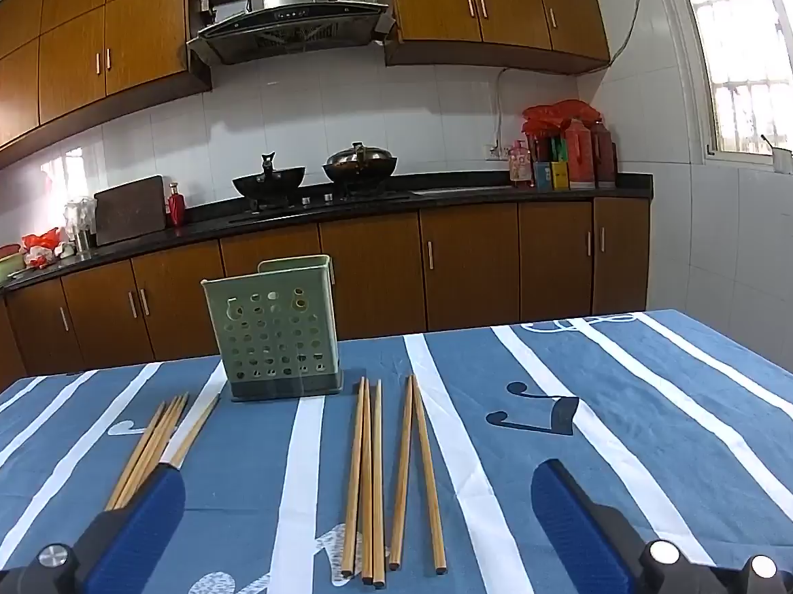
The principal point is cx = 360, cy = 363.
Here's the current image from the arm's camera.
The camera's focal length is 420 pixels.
Prompt: Assuming the axes x right, y down, z forward, what is the location of the steel range hood in cm relative to the camera?
Response: [-27.0, -132.5, 125.0]

